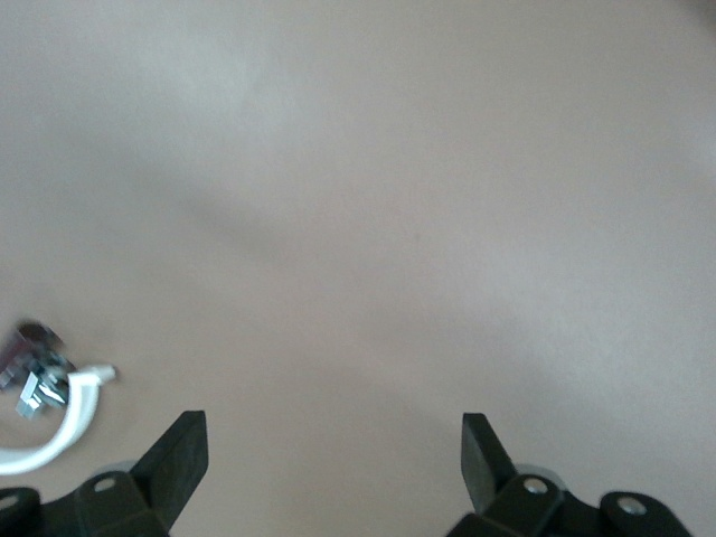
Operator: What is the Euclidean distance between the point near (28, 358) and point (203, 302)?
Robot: 0.16 metres
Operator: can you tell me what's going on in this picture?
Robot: two black gripper fingers poke in from the bottom edge over a plain, pale greyish-beige surface. at the left edge there's a curved white piece next to some blurry shiny dark and clear bits. the rest of the surface looks empty.
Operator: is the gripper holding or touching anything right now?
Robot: no, there's nothing between its fingers.
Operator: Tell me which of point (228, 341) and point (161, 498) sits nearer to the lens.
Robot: point (161, 498)
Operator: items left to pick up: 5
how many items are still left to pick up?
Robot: there are 5 items left to pick up.
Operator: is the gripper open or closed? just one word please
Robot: open
